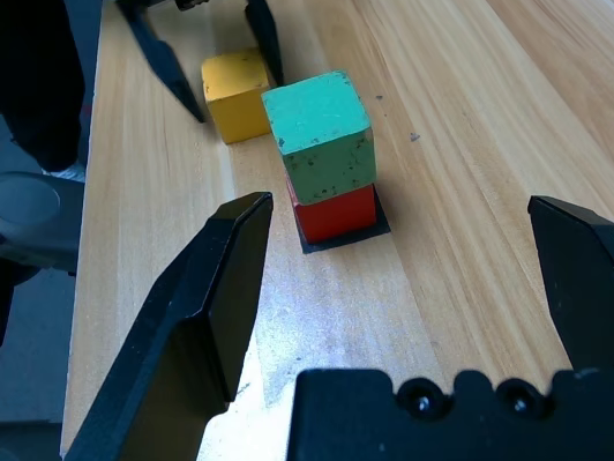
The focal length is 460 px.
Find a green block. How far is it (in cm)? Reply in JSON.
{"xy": [319, 119], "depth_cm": 19.8}
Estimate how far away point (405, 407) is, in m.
0.058
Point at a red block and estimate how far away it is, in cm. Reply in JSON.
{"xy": [337, 216], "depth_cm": 23.6}
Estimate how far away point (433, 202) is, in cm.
25.8
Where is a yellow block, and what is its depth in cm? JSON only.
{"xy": [234, 77], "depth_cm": 27.5}
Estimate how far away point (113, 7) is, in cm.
39.5
